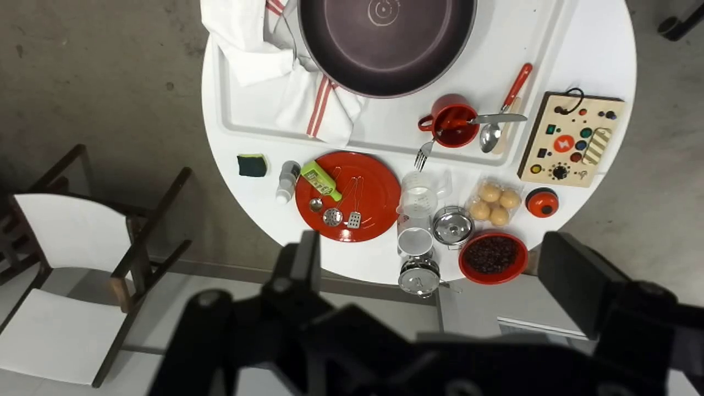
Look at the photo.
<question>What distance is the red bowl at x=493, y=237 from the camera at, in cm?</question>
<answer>93</answer>
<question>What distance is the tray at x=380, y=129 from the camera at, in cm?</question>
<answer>88</answer>
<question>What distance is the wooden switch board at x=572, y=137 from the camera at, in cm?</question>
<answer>82</answer>
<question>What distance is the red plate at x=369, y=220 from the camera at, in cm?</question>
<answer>98</answer>
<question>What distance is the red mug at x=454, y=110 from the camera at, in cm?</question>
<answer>78</answer>
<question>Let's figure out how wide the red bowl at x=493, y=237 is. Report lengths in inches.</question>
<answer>6</answer>
